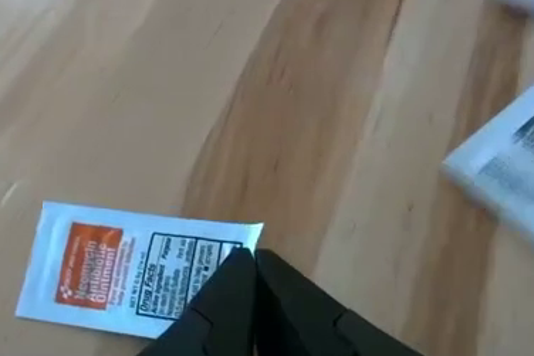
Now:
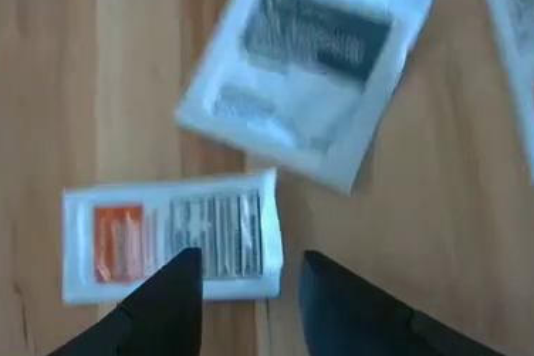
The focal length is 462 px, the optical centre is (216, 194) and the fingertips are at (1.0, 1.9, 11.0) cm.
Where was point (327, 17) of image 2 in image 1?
out of view
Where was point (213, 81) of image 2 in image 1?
[485, 151]
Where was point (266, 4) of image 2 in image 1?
out of view
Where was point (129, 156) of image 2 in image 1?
[385, 179]
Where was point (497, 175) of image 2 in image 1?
out of view
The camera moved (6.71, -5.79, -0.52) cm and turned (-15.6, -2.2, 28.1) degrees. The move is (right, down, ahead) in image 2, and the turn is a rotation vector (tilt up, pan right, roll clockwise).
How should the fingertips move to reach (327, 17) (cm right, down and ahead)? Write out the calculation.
In image 1: out of view, so can't triangulate
Depth ~ 13.0 cm
Right of the camera = (x - centre x) * depth / focal length = (327 - 216) * 13.0 / 462 = 3.1 cm
Down from the camera = (y - centre y) * depth / focal length = (17 - 194) * 13.0 / 462 = -5.0 cm
From the fingertips = (right, down, depth) - fingertips = (3.1, -5.0, 13.0) - (1.0, 1.9, 11.0) = (2.1, -6.9, 2.0) cm
Between the fingers? no
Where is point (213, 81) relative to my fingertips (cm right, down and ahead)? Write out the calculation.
In image 1: (485, 151)
Lens distortion: small
Corrected for the turn = (485, 151) rotated by (15.6, 2.2, -28.1) degrees = (447, -128)
Shift in x = 447 - 213 = 234 px
Pixels from centre = 447 - 216 = 231 px
Depth = (focal length * move right - pixels from centre * move ahead) / shift = (462 * 6.71 - 231 * (-0.52)) / 234 = (3100.02 - (-120.12)) / 234 = 3220.14 / 234 = 13.8 cm
Right of the camera = (x - centre x) * depth / focal length = (213 - 216) * 13.8 / 462 = -0.1 cm
Down from the camera = (y - centre y) * depth / focal length = (81 - 194) * 13.8 / 462 = -3.4 cm
From the fingertips = (right, down, depth) - fingertips = (-0.1, -3.4, 13.8) - (1.0, 1.9, 11.0) = (-1.1, -5.3, 2.8) cm
Between the fingers? no
